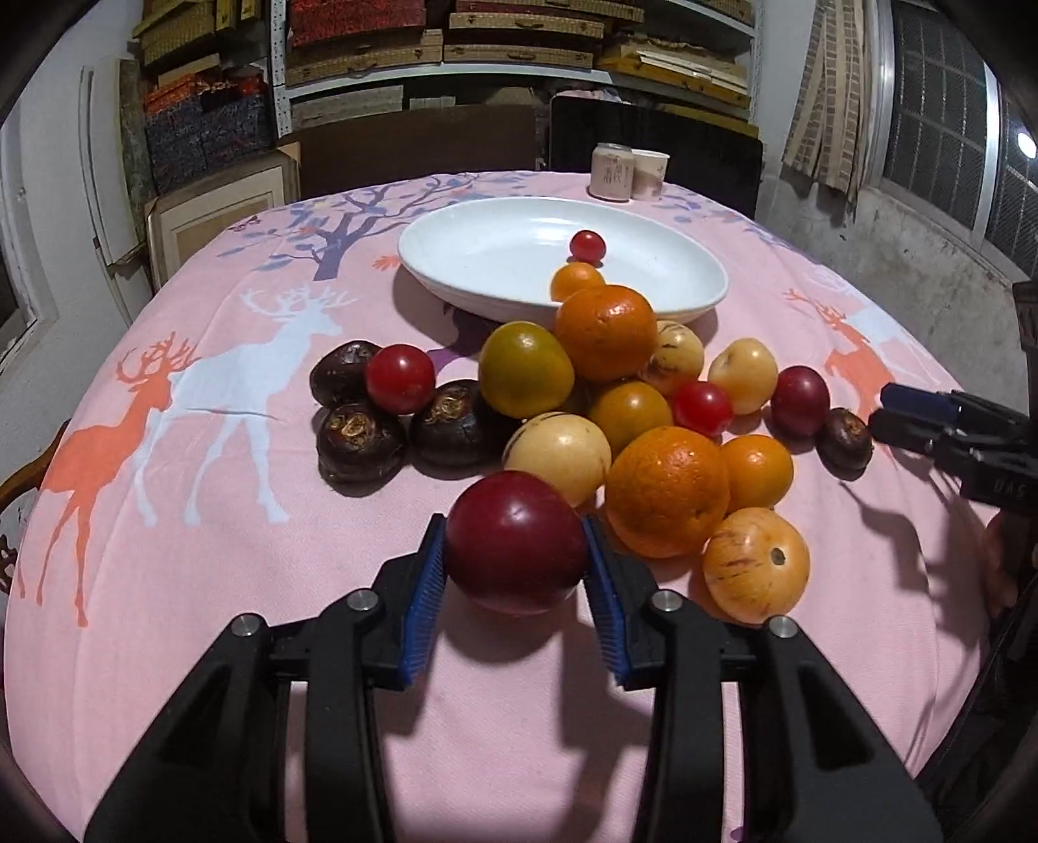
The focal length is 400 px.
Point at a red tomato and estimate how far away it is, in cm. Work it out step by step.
Position in the image: (401, 373)
Endpoints: (399, 344), (399, 414)
Apparent span = 414 - 344 = 70 px
True span ≈ 2.9 cm
Distance = focal length * true span / apparent span = 400 * 2.9 / 70 = 16.6 cm
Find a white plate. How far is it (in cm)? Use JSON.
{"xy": [488, 255], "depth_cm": 32.0}
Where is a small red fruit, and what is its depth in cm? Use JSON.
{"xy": [798, 402], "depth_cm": 17.1}
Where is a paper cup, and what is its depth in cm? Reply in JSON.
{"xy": [650, 165], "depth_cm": 49.8}
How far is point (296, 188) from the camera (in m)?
1.007
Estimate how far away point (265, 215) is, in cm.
49.6
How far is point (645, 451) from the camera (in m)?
0.127
